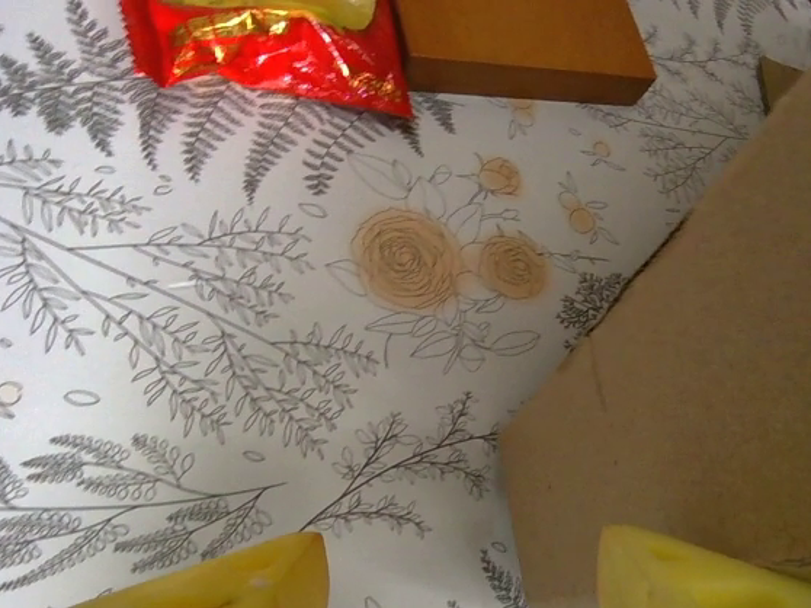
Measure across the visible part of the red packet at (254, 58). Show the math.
Actual span ≈ 8.7 cm
Opposite edges: (134, 58), (400, 58)
Span in pixels = 400 − 134 = 266 px
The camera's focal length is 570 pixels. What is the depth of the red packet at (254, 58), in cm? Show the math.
Distance = focal length × actual span / span in pixels = 570 × 8.7 / 266 = 18.6 cm
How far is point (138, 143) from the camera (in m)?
0.179
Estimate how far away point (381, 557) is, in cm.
16.5
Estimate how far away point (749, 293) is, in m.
0.087
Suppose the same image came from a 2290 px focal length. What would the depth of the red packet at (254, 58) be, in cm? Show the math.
Distance = focal length × actual span / span in pixels = 2290 × 8.7 / 266 = 74.9 cm
